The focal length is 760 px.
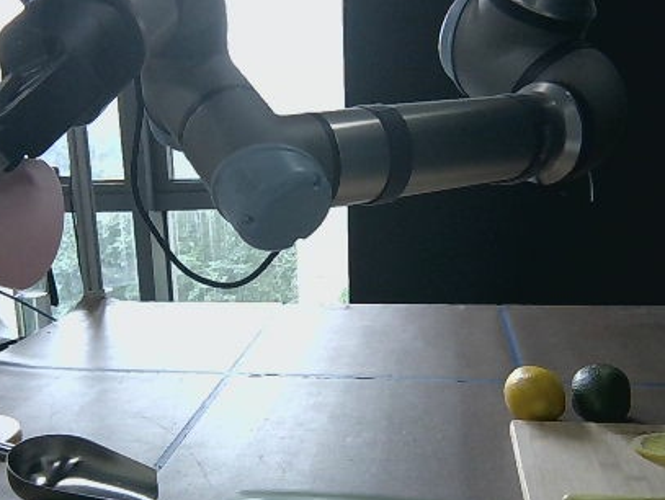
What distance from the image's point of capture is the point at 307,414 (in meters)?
0.921

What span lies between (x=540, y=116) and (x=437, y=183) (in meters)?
0.117

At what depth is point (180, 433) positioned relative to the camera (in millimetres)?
872

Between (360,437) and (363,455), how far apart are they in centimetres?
4.4

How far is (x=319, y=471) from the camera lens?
0.773m

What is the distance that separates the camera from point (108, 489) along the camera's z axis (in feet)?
2.288

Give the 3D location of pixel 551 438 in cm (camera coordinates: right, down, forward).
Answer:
(22.7, 19.6, 79.4)

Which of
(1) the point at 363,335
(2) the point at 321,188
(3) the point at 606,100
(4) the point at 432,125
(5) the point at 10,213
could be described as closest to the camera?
(5) the point at 10,213

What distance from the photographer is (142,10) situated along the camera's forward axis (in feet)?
1.515

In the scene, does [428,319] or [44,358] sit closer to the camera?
[44,358]

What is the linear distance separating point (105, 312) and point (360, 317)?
1.602 feet

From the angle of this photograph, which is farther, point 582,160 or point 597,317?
point 597,317

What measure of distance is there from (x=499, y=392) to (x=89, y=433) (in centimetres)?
51.4

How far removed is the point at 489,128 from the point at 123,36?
30.1cm

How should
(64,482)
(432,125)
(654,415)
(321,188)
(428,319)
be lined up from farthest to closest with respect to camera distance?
(428,319) → (654,415) → (64,482) → (432,125) → (321,188)

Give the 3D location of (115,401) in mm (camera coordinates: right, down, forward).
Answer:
(-285, 198, 976)

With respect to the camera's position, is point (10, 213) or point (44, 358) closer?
point (10, 213)

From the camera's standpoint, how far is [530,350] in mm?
1146

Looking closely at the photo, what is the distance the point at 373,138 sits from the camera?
0.552m

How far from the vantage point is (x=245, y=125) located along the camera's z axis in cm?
51.3

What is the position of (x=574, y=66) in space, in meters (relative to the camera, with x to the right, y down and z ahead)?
(0.208, -0.158, 0.679)

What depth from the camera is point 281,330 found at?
1.291m

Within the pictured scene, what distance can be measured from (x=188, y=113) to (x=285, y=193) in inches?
3.75
